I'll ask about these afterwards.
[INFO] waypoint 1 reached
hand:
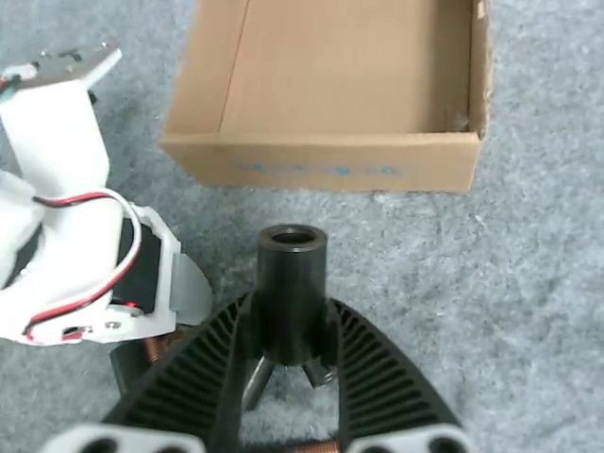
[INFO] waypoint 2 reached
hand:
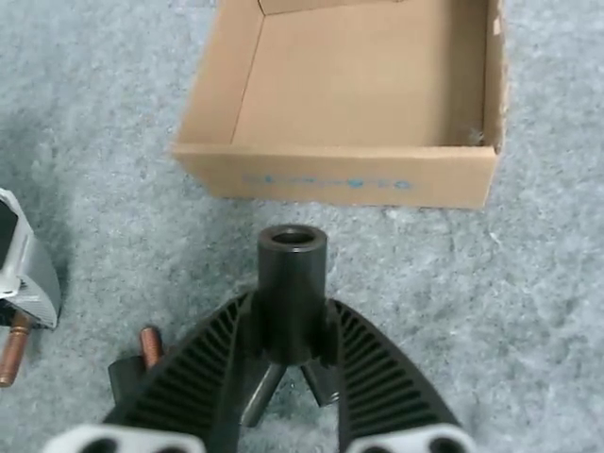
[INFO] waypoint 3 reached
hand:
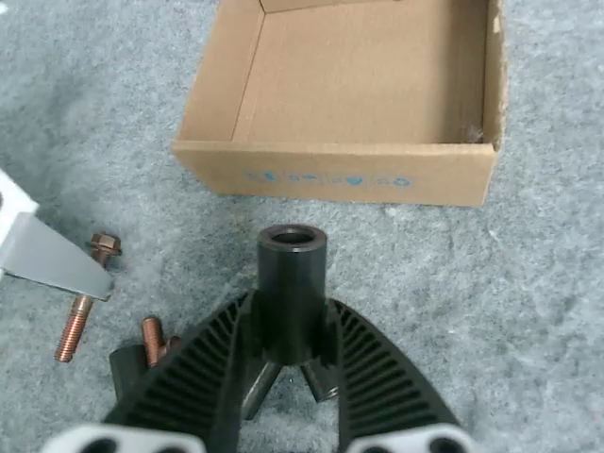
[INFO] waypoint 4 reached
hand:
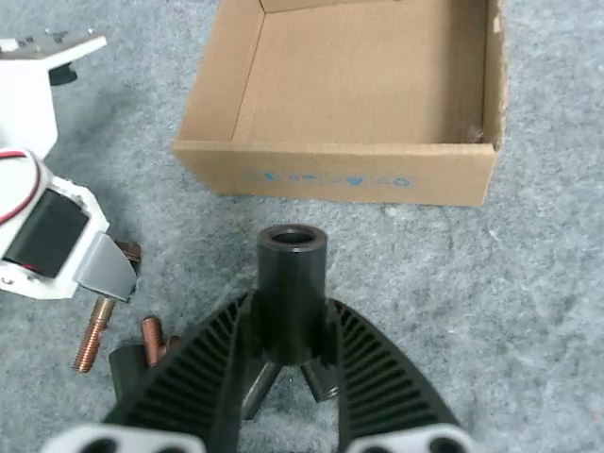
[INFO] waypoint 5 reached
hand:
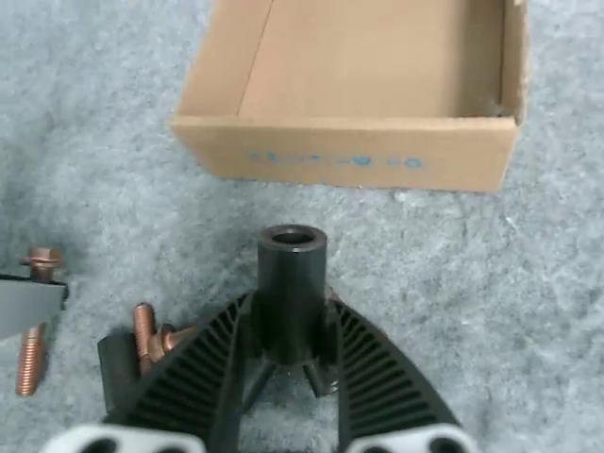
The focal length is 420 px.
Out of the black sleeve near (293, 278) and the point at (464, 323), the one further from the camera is the point at (464, 323).
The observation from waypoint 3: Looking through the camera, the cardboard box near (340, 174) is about 8 inches away.
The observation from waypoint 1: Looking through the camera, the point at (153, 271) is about 7 inches away.
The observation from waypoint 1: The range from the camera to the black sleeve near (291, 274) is 4 inches.
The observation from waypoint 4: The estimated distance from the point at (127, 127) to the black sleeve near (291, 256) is 9 inches.
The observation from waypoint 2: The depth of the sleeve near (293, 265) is 5 inches.
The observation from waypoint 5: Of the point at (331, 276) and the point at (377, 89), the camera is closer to the point at (331, 276).
